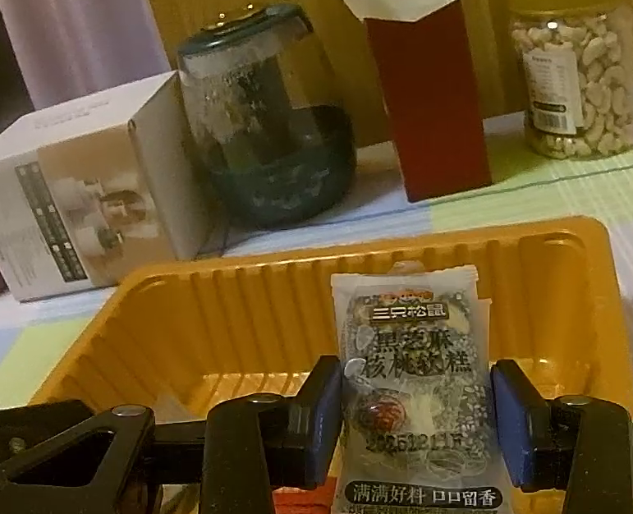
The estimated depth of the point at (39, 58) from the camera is 1.47 m.
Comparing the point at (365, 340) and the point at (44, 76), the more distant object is the point at (44, 76).
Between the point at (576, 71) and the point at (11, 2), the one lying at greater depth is the point at (11, 2).
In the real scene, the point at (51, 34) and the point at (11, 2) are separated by 0.15 m, point to point.
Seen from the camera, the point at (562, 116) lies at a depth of 0.44 m.
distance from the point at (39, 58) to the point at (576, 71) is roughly 1.47 m
